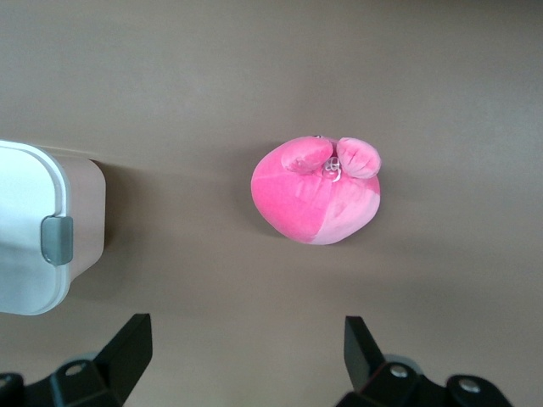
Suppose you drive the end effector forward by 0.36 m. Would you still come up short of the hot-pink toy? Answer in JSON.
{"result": false}

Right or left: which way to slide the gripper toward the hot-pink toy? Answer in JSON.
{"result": "right"}

